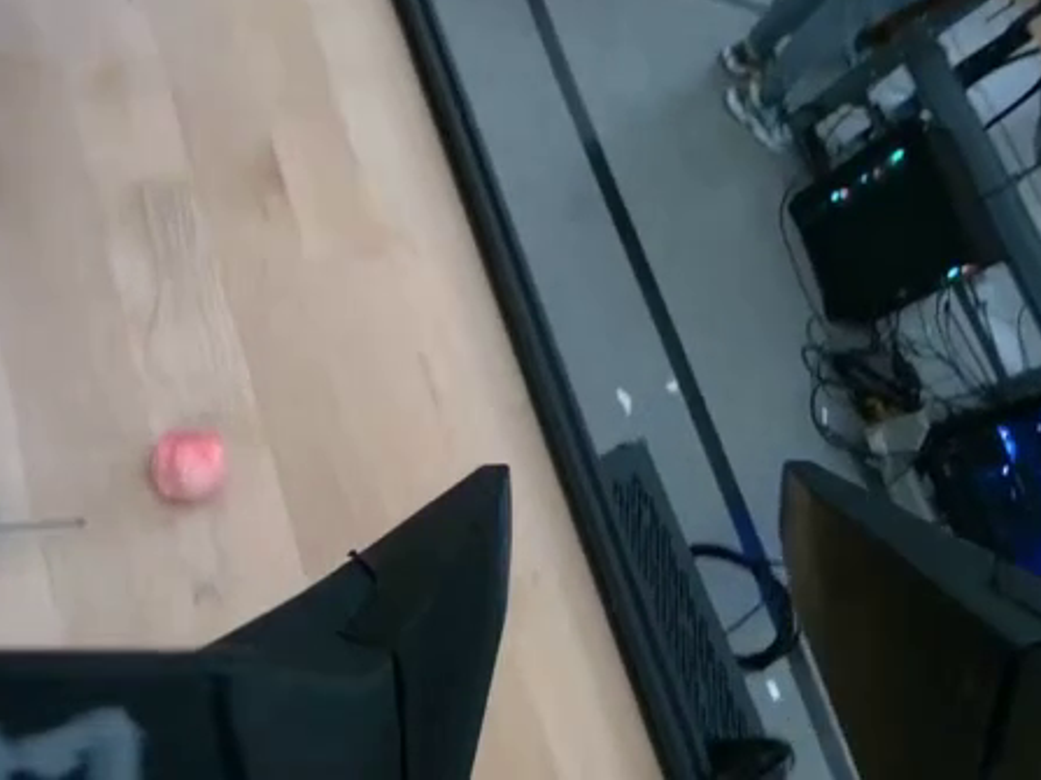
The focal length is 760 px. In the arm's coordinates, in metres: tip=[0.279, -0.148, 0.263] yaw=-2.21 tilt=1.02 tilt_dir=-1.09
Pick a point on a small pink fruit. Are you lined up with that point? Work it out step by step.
Small pink fruit: at (187, 464)
Where the gripper would land, going straight down: (206, 679)
Error right in the image ≈ -0.031 m
Error up in the image ≈ 0.078 m
Image right, in the arm's axes = (cos(yaw), sin(yaw)) = (cos(-2.21), sin(-2.21)) = (-0.597, -0.803)
Image up, in the arm's axes = (-sin(yaw), cos(yaw)) = (0.803, -0.597)
Move = error right × image right + error up × image up = -0.031 × (-0.597, -0.803) + 0.078 × (0.803, -0.597) = (0.081, -0.022) m
Target = tip + move = (0.279, -0.148) + (0.081, -0.022) = (0.360, -0.170) m
Distance to move = √(0.081² + (-0.022)²) = 0.084 m
Lined up (within 0.02 m)? 0.084 ≥ 0.02, so no
